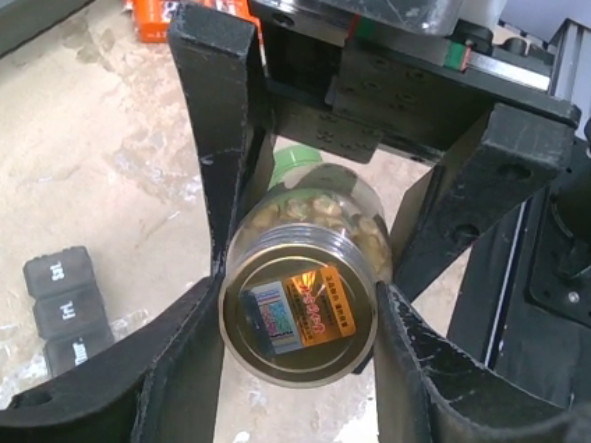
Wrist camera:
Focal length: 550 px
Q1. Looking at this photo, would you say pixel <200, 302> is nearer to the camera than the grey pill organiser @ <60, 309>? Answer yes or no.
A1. Yes

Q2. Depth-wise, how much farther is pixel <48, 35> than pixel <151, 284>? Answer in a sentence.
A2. The depth offset of pixel <48, 35> relative to pixel <151, 284> is 9 cm.

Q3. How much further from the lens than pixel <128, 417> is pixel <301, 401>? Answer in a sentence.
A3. The front-to-back separation from pixel <128, 417> back to pixel <301, 401> is 29 cm.

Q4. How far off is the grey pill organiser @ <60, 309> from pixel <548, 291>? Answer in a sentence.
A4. As the crow flies, pixel <548, 291> to the grey pill organiser @ <60, 309> is 36 cm.

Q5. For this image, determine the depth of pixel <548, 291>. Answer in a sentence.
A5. The camera sees pixel <548, 291> at a depth of 43 cm.

